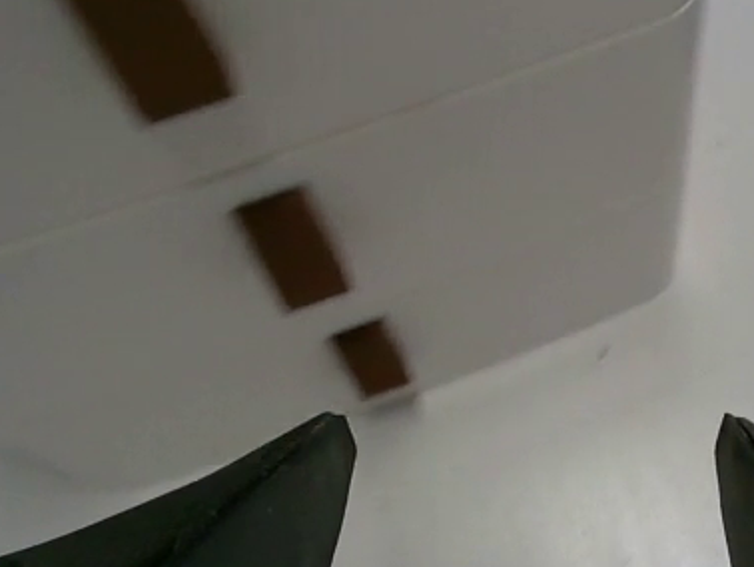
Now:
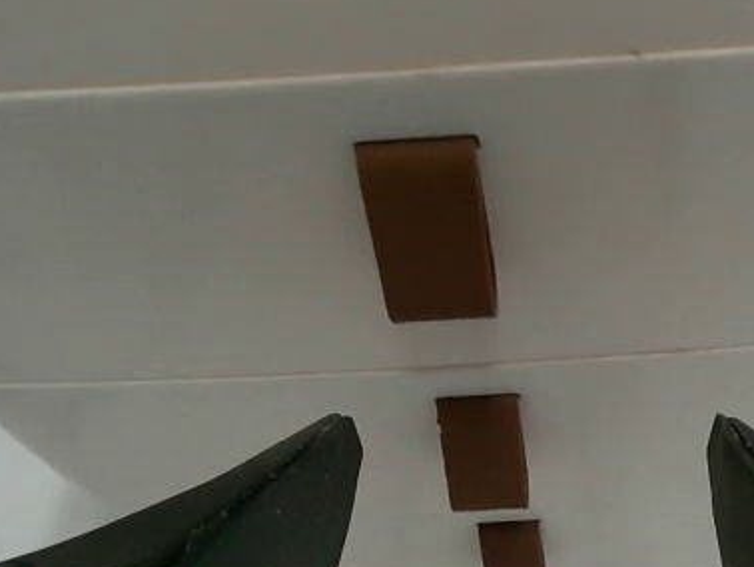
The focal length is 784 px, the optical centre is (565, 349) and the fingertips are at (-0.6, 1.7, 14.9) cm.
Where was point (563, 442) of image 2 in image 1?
[373, 226]
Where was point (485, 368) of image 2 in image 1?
[264, 164]
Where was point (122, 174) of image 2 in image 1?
out of view
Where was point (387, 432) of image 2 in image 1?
[205, 258]
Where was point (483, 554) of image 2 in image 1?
[350, 368]
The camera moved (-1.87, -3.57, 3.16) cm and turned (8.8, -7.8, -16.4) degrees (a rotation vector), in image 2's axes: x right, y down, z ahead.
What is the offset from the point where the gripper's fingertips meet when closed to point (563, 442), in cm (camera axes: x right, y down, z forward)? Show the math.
Match in image 1: (373, 226)
Lens distortion: small
With the camera's turn undone = (373, 226) rotated by (-8.8, 7.8, 16.4) degrees = (508, 315)
Shift in y = 315 − 442 = -127 px
Pixels from centre = 315 − 349 = -34 px
Depth = (focal length × move down − pixels from centre × move ahead) ÷ shift = (784 × (-3.57) − (-34) × 3.16) ÷ (-127) = (-2798.88 − (-107.44)) ÷ (-127) = -2691.44 ÷ (-127) = 21.2 cm
Right of the camera = (x − centre x) × depth ÷ focal length = (563 − 565) × 21.2 ÷ 784 = -0.1 cm
Down from the camera = (y − centre y) × depth ÷ focal length = (442 − 349) × 21.2 ÷ 784 = 2.5 cm
From the fingertips = (right, down, depth) − fingertips = (-0.1, 2.5, 21.2) − (-0.6, 1.7, 14.9) = (0.5, 0.8, 6.3) cm
Between the fingers? no
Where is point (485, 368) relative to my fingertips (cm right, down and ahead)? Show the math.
Match in image 1: (264, 164)
Lens distortion: small
With the camera's turn undone = (264, 164) rotated by (-8.8, 7.8, 16.4) degrees = (430, 233)
Shift in y = 233 − 368 = -135 px
Pixels from centre = 233 − 349 = -116 px
Depth = (focal length × move down − pixels from centre × move ahead) ÷ shift = (784 × (-3.57) − (-116) × 3.16) ÷ (-135) = (-2798.88 − (-366.56)) ÷ (-135) = -2432.32 ÷ (-135) = 18.0 cm
Right of the camera = (x − centre x) × depth ÷ focal length = (485 − 565) × 18.0 ÷ 784 = -1.8 cm
Down from the camera = (y − centre y) × depth ÷ focal length = (368 − 349) × 18.0 ÷ 784 = 0.4 cm
From the fingertips = (right, down, depth) − fingertips = (-1.8, 0.4, 18.0) − (-0.6, 1.7, 14.9) = (-1.2, -1.3, 3.1) cm
Between the fingers? no
